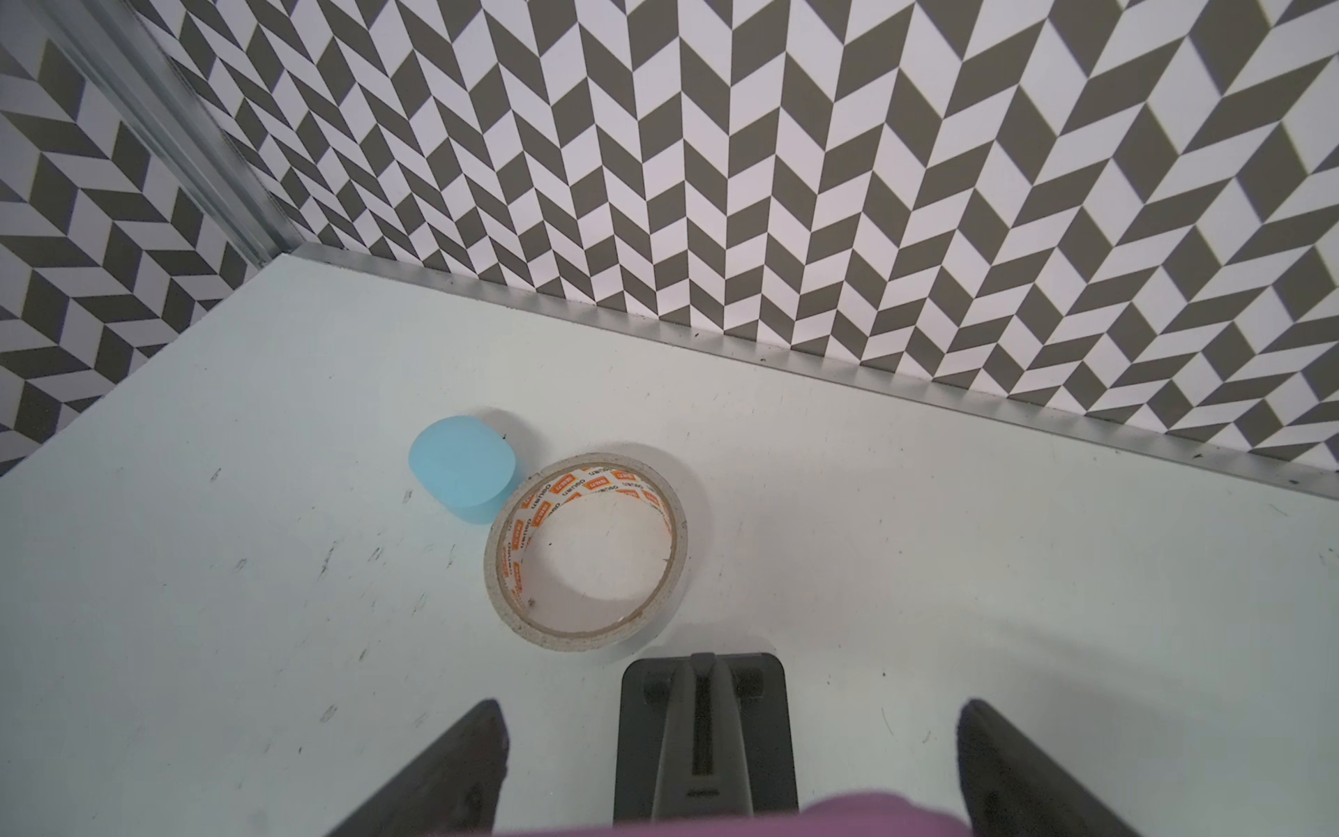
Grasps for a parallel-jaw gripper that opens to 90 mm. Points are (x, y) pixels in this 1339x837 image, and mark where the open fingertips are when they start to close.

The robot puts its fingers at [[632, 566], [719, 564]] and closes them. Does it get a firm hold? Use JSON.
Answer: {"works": true}

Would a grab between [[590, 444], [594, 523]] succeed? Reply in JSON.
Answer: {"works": true}

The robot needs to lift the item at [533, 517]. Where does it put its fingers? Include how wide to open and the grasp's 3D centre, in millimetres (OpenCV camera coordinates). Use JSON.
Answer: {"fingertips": [[480, 620], [547, 583]], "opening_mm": 32, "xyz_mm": [-97, 65, 220]}

